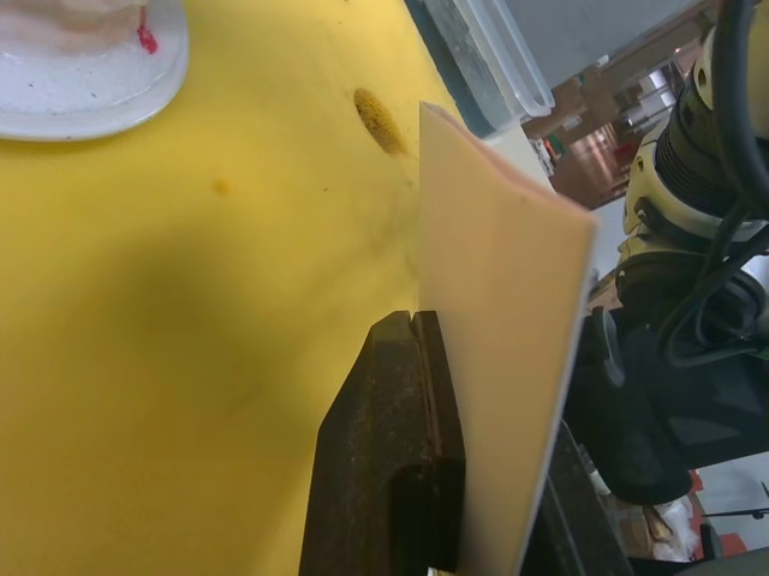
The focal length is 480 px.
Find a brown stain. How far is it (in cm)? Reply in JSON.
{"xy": [375, 114], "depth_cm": 25.1}
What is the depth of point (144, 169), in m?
0.131
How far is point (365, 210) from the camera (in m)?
0.210
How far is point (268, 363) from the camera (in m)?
0.137
